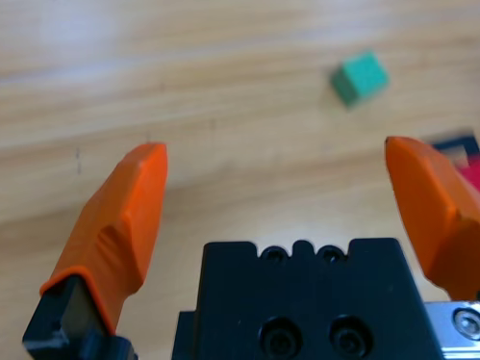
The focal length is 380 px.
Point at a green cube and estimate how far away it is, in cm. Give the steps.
Location: (361, 76)
Opposite edges: (336, 89), (382, 66)
Size in pixels = sqrt((382 - 336)^2 + (89 - 66)^2) = 51 px
True size: about 5.3 cm
Distance from the camera = focal length * true size / size in pixels = 380 * 5.3 / 51 = 39.5 cm
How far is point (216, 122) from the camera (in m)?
0.400
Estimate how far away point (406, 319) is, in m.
0.066
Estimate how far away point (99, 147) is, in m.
0.377
